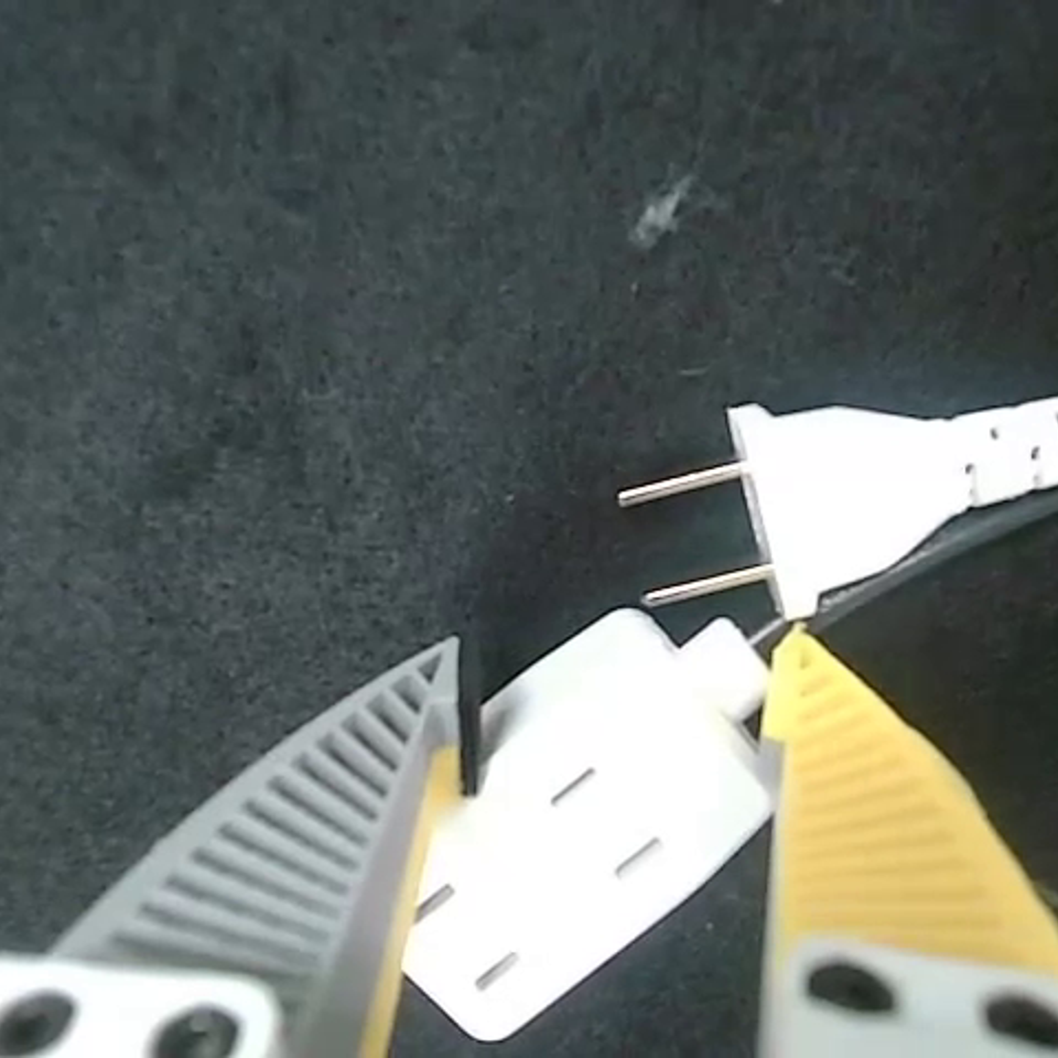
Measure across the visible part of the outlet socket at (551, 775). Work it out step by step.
True size: about 3.3 cm
Edges: (490, 699), (664, 916)
Apparent size = sqrt((664 - 490)^2 + (916 - 699)^2) = 278 px
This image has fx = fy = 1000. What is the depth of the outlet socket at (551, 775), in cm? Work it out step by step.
Depth = focal length * true size / apparent size = 1000 * 3.3 / 278 = 11.9 cm
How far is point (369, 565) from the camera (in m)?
0.129
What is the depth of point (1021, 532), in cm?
12.5
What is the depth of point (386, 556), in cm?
12.9
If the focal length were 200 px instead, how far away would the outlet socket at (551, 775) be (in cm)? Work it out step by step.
Depth = focal length * true size / apparent size = 200 * 3.3 / 278 = 2.4 cm
